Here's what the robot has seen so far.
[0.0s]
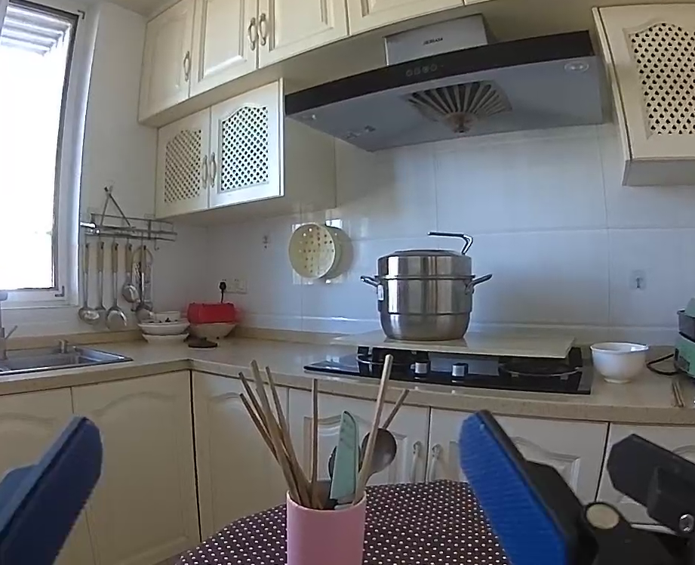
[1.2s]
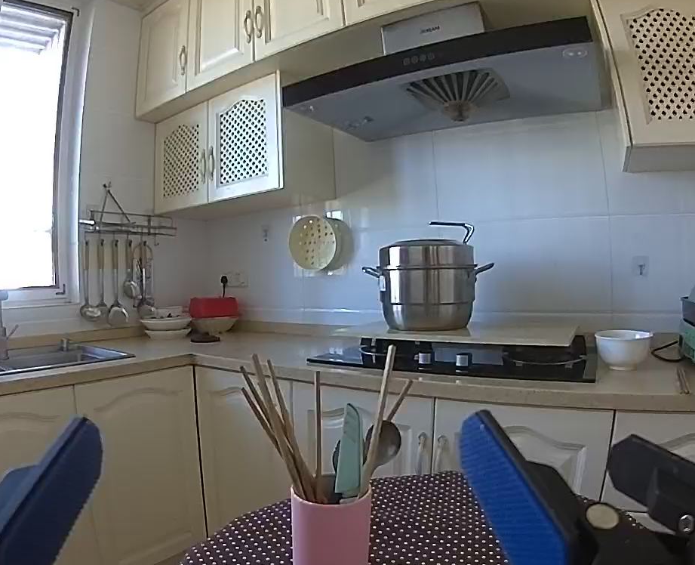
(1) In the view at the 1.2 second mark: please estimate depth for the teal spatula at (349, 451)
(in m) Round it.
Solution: 0.5 meters
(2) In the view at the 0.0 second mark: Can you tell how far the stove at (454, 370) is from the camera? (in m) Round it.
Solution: 1.1 meters
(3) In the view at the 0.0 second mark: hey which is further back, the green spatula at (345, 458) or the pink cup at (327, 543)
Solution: The green spatula
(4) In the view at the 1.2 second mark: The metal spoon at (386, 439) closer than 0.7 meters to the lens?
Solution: Yes
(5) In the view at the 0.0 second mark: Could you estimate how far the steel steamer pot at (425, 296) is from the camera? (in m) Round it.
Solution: 1.2 meters
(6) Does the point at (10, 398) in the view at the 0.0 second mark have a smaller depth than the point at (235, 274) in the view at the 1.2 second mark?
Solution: Yes
